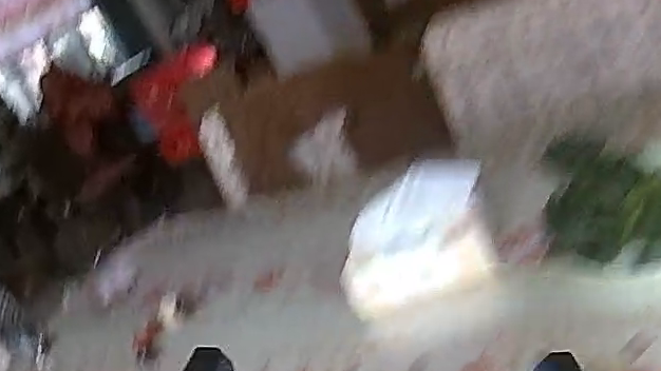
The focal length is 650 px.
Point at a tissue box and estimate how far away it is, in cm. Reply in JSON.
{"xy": [421, 240], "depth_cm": 57.4}
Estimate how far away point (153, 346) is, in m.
0.75
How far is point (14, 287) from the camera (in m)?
3.55
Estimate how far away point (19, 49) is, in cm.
509.4
